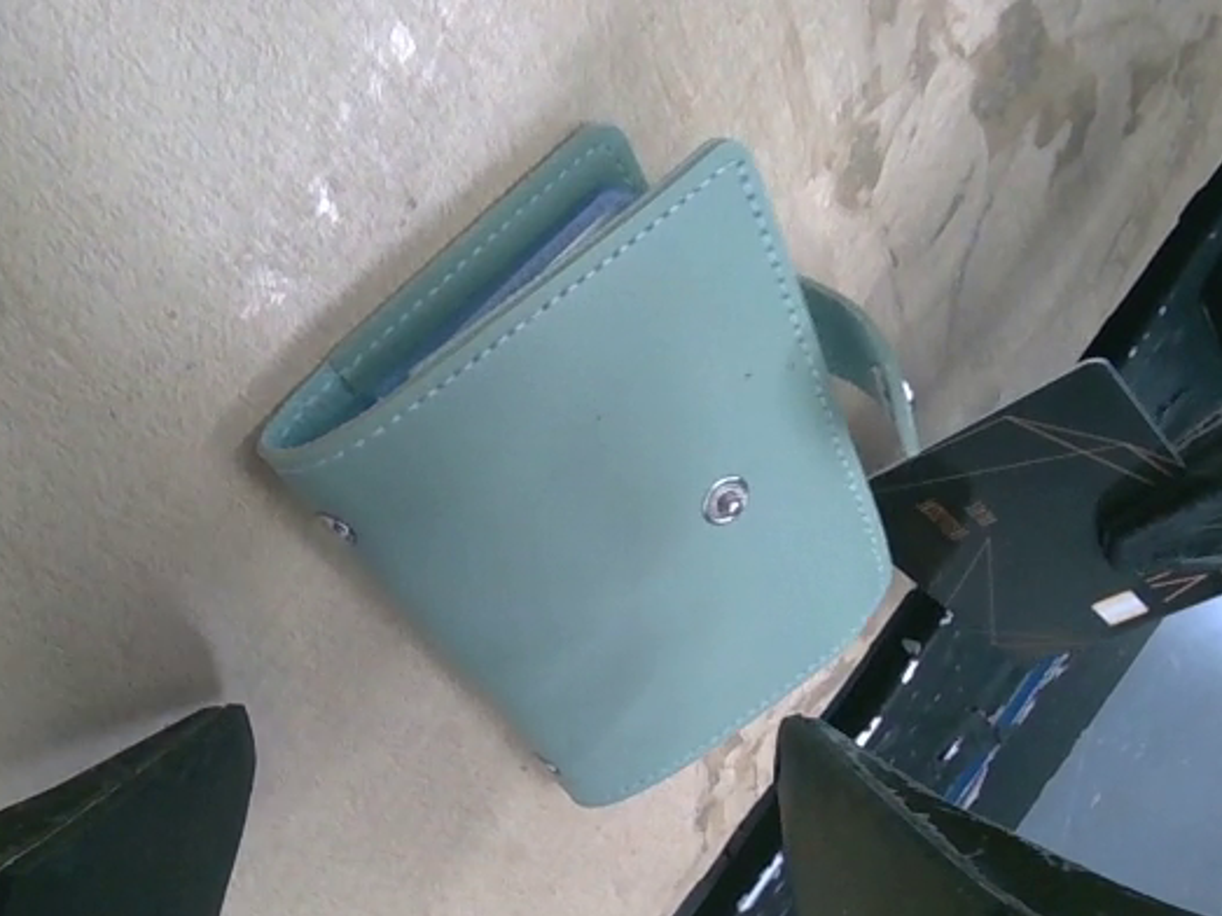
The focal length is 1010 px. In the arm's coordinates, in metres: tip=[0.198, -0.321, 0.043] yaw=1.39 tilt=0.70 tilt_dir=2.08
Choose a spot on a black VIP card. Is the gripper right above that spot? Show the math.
Black VIP card: at (991, 501)
Going straight down, the gripper lands at: (409, 640)
Gap right in the image ≈ 0.108 m
Gap up in the image ≈ 0.016 m
Image right, in the arm's axes = (cos(yaw), sin(yaw)) = (cos(1.39), sin(1.39)) = (0.180, 0.984)
Image up, in the arm's axes = (-sin(yaw), cos(yaw)) = (-0.984, 0.180)
Move = gap right × image right + gap up × image up = 0.108 × (0.180, 0.984) + 0.016 × (-0.984, 0.180) = (0.004, 0.109) m
New position = tip + move = (0.198, -0.321) + (0.004, 0.109) = (0.202, -0.212) m
Distance to move = √(0.004² + 0.109²) = 0.109 m
Lined up (within 0.02 m)? 0.109 ≥ 0.02, so no
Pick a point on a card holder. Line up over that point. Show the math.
Card holder: at (559, 442)
Going straight down, the gripper lands at: (409, 640)
Gap right in the image ≈ 0.016 m
Gap up in the image ≈ 0.039 m
Image right, in the arm's axes = (cos(yaw), sin(yaw)) = (cos(1.39), sin(1.39)) = (0.180, 0.984)
Image up, in the arm's axes = (-sin(yaw), cos(yaw)) = (-0.984, 0.180)
Move = gap right × image right + gap up × image up = 0.016 × (0.180, 0.984) + 0.039 × (-0.984, 0.180) = (-0.035, 0.023) m
New position = tip + move = (0.198, -0.321) + (-0.035, 0.023) = (0.163, -0.298) m
Distance to move = √((-0.035)² + 0.023²) = 0.042 m
Lined up to begin with (within 0.02 m)? 0.042 ≥ 0.02, so no
